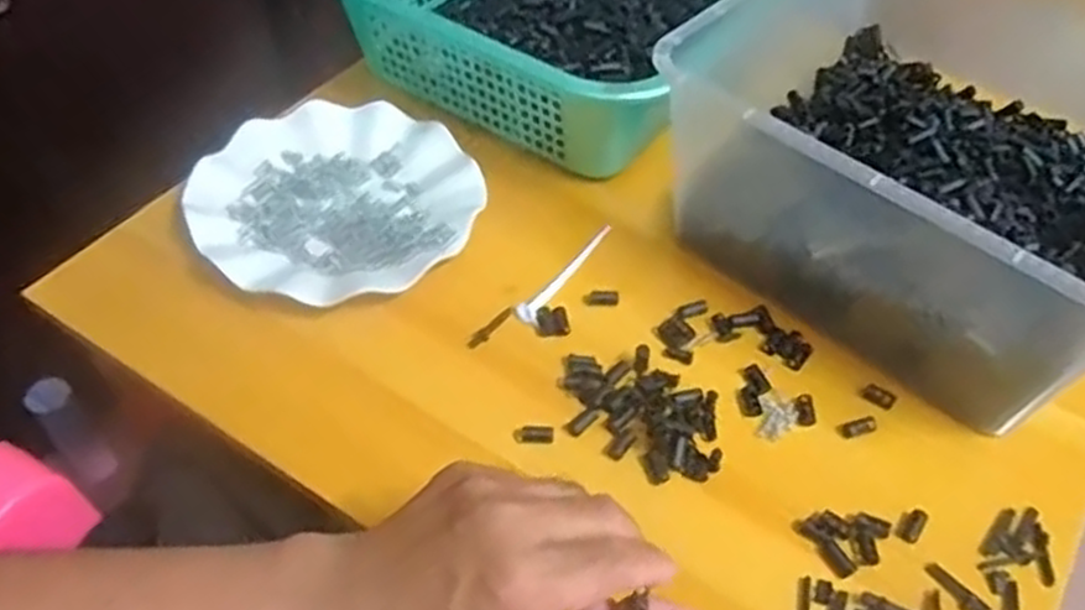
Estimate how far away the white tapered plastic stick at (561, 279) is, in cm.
59.3
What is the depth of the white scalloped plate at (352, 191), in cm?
60.3
